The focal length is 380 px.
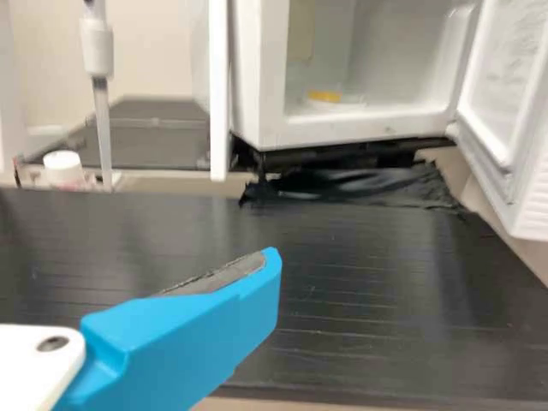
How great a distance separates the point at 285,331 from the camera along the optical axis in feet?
0.891

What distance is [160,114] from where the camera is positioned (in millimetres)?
816

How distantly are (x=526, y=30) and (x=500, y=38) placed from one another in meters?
0.081

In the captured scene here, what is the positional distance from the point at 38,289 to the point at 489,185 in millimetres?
405

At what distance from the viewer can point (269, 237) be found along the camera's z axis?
0.385 metres

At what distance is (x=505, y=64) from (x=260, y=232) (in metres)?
0.304

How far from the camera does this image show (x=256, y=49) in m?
0.423

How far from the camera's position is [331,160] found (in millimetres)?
534

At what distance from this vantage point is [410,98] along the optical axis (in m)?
0.601

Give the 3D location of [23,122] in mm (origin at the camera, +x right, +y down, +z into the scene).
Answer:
(-345, -113, 535)

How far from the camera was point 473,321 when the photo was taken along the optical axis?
287 millimetres

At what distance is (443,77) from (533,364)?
42.6 cm

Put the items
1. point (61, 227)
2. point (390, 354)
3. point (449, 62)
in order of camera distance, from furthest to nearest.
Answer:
1. point (449, 62)
2. point (61, 227)
3. point (390, 354)

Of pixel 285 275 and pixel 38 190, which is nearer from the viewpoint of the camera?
pixel 285 275

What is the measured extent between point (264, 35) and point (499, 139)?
0.852ft

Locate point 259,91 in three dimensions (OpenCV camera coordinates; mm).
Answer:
(-17, -129, 440)

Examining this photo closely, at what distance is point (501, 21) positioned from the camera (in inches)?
16.89

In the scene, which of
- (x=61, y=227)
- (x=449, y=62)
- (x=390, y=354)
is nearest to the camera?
(x=390, y=354)

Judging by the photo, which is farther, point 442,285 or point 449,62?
point 449,62

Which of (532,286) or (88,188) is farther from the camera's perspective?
(88,188)

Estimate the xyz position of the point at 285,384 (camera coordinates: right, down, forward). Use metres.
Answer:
(0.007, 0.109, 0.235)

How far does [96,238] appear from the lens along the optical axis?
1.225 ft

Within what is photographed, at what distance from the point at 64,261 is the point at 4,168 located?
0.258 metres
